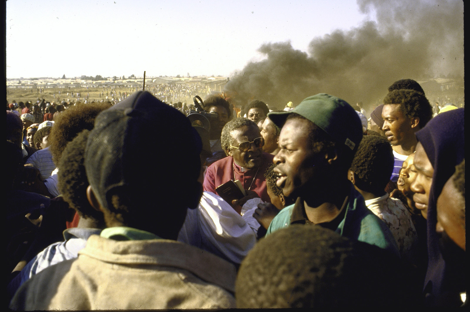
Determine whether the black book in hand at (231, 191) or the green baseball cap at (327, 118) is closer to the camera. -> Looks like the green baseball cap.
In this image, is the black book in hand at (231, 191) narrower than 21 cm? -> yep
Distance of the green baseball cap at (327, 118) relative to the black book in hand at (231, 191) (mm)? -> roughly 692 mm
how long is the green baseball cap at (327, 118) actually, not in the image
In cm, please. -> 27 cm.
